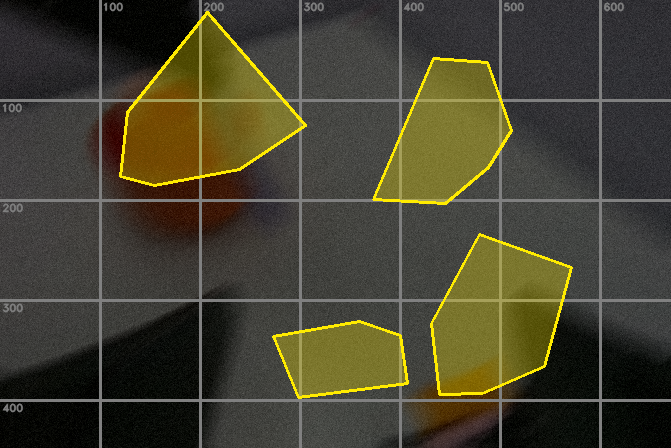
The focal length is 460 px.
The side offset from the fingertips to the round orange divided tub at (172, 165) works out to 19.0 cm to the left.
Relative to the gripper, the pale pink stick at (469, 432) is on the right.
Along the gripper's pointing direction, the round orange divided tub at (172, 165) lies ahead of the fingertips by 25.5 cm.
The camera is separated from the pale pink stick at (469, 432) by 37.7 cm.
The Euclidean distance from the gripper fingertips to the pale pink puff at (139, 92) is 42.3 cm.
